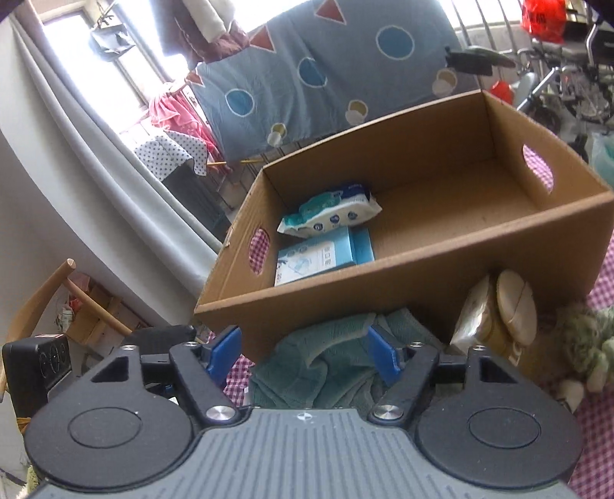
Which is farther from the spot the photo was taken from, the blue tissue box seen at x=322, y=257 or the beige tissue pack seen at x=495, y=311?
the blue tissue box

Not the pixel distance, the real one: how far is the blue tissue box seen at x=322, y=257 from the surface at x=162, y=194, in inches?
I'd say 40.8 inches.

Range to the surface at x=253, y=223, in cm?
Roughly 36.4 centimeters from the viewpoint.

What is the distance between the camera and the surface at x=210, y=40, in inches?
Close to 36.6 inches.

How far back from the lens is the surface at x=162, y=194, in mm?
1112 millimeters, roughly.

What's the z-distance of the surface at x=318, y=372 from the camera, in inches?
It's roughly 8.2 inches from the lens.

